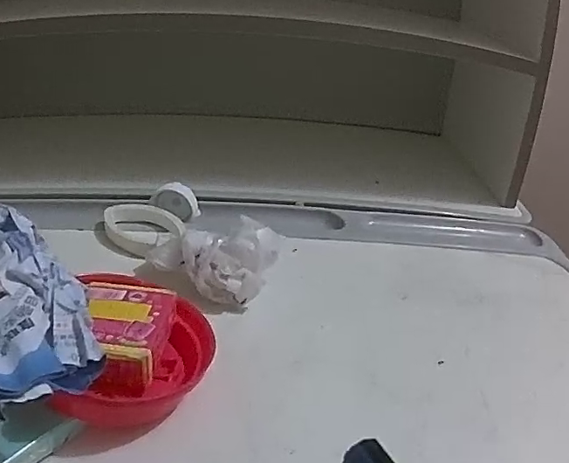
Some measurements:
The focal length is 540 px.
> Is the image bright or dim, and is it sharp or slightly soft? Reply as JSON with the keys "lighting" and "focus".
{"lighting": "dim", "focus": "slightly soft"}
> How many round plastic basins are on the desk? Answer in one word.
One
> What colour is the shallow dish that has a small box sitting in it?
The shallow dish is red.
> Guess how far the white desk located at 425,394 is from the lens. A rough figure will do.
The white desk located at 425,394 sits about 24 centimetres away.
